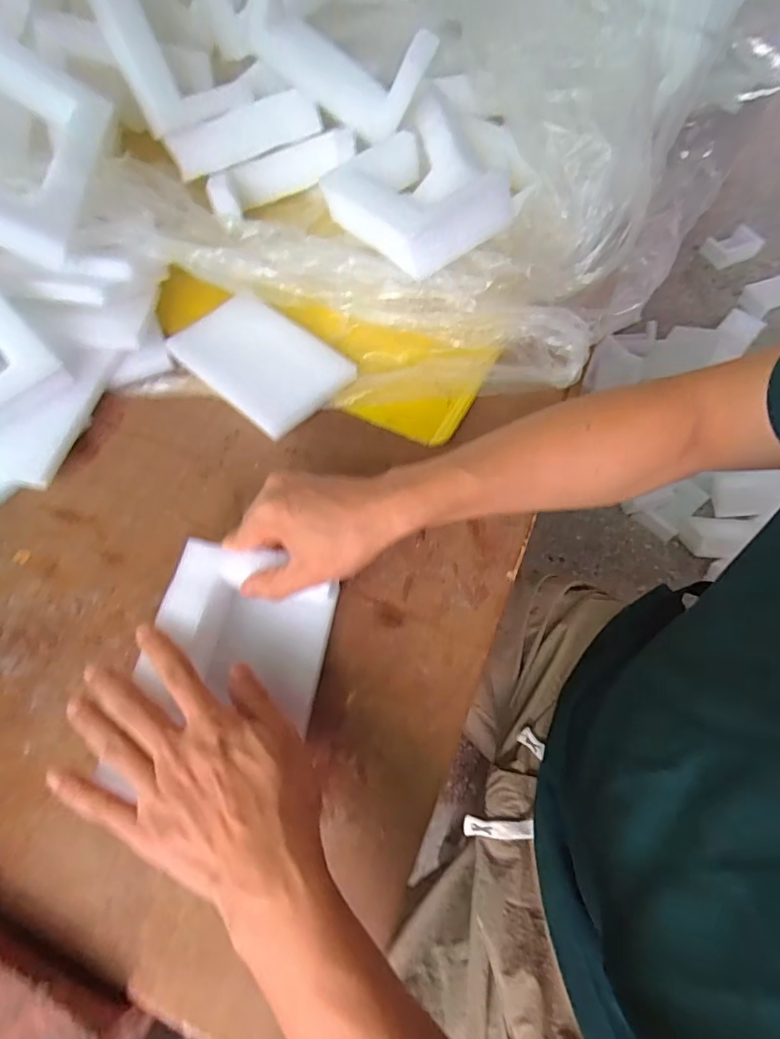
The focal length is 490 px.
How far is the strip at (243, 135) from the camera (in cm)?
54.5
